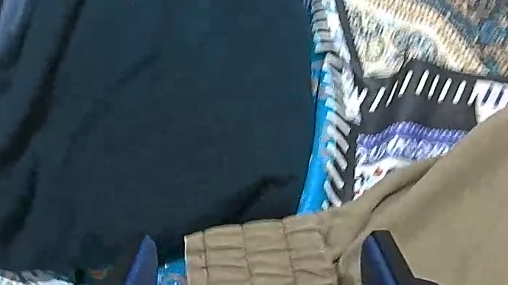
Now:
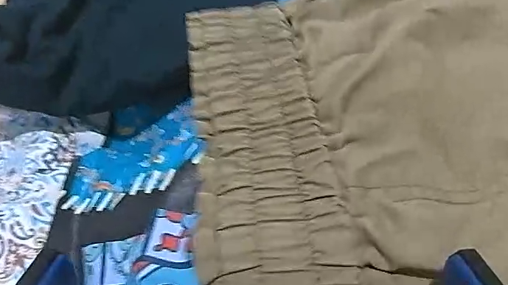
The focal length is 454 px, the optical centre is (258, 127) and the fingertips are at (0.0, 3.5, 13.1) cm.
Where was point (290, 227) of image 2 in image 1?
out of view
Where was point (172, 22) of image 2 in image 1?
[160, 160]
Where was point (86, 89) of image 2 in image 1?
[44, 243]
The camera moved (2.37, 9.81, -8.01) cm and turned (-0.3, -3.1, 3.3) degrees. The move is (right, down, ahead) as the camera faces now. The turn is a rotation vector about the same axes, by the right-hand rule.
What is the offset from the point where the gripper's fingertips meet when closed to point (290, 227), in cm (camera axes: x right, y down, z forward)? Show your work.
Match in image 1: out of view, so can't triangulate
Depth by eye ≈ 14.4 cm
Right of the camera = (x - centre x) · depth / focal length = (290 - 258) · 14.4 / 454 = 1.0 cm
Down from the camera = (y - centre y) · depth / focal length = (227 - 127) · 14.4 / 454 = 3.2 cm
From the fingertips = (right, down, depth) - fingertips = (1.0, 3.2, 14.4) - (0.0, 3.5, 13.1) = (1.0, -0.3, 1.3) cm
Between the fingers? maybe
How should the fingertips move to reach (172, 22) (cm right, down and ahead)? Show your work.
Match in image 1: (160, 160)
Lens distortion: small
Corrected for the turn = (160, 160) rotated by (0.3, 3.1, -3.3) degrees = (187, 162)
Shift in y = 162 - 22 = 140 px
Pixels from centre = 162 - 127 = 35 px
Depth = (focal length · move down - pixels from centre · move ahead) / shift = (454 · 9.81 - 35 · (-8.01)) / 140 = (4453.74 - (-280.35)) / 140 = 4734.09 / 140 = 33.8 cm
Right of the camera ≈ -6.6 cm
Down from the camera ≈ -8.1 cm
From the fingertips = (right, down, depth) - fingertips = (-6.6, -8.1, 33.8) - (0.0, 3.5, 13.1) = (-6.6, -11.6, 20.7) cm
Between the fingers? no
